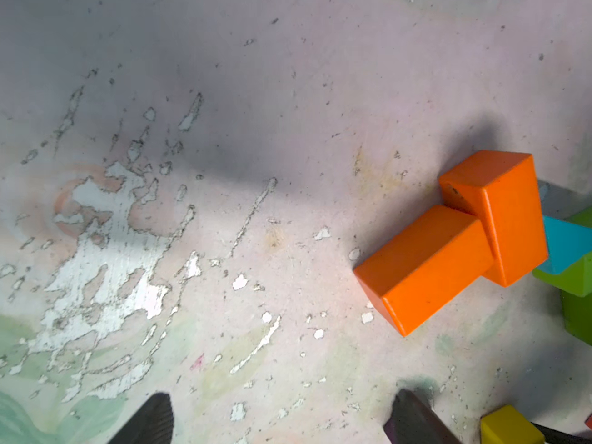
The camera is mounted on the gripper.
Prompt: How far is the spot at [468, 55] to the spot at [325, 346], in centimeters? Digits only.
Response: 16.1

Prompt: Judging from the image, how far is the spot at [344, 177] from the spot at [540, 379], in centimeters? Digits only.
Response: 24.3

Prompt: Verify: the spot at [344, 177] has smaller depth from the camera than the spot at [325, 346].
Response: yes

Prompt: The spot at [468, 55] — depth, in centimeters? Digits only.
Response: 15.1

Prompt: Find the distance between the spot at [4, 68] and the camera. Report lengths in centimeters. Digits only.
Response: 10.1

